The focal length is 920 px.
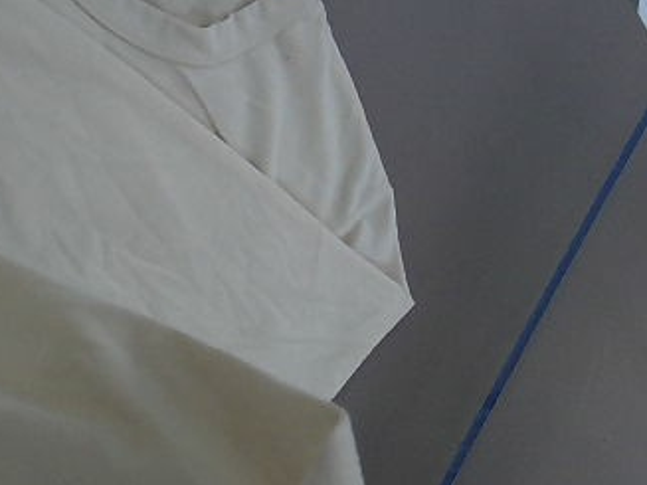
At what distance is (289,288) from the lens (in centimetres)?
45.9

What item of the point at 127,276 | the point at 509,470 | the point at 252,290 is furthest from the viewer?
the point at 509,470

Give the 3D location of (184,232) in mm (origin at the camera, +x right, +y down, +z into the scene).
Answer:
(-63, -4, 415)

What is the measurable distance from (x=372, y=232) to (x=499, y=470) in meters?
0.226

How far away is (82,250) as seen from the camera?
38.3cm

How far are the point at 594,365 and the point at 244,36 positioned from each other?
0.393m

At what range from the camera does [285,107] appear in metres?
0.443

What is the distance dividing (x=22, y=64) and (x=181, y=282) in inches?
4.69

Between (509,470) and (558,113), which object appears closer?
(558,113)

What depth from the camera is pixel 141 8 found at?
1.261ft

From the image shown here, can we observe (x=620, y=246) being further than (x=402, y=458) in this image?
Yes

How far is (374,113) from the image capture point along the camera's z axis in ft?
1.585

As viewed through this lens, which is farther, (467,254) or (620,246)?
(620,246)

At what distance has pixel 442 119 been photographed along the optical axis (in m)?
0.517

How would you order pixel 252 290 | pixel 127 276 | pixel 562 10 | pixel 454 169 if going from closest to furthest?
pixel 127 276 < pixel 252 290 < pixel 454 169 < pixel 562 10

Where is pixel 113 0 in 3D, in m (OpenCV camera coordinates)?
(-0.085, -0.098, 0.376)

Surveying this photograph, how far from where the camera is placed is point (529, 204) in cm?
58.6

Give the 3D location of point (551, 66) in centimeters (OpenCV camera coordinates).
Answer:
(13.9, -10.8, 57.1)

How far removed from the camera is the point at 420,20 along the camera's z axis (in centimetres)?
49.2

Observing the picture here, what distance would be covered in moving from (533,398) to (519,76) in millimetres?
223

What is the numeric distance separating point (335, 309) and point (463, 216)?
114 millimetres

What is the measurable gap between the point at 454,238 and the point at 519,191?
2.42 inches

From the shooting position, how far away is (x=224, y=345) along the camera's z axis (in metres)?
0.440
